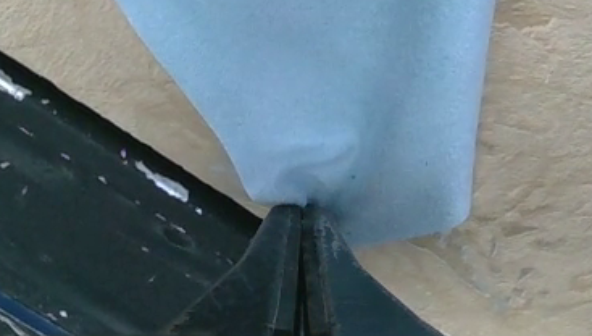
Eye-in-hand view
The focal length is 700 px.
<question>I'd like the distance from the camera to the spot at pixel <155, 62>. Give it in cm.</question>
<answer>About 14.1 cm</answer>
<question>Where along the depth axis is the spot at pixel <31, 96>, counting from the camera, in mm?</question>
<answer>About 150 mm</answer>
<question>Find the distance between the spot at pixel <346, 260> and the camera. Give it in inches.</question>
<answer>About 4.3 in</answer>
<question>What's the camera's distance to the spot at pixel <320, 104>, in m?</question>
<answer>About 0.133 m</answer>
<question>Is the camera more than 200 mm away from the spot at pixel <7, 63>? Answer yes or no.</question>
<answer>No</answer>
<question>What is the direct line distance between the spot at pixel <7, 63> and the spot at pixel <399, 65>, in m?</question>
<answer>About 0.084 m</answer>
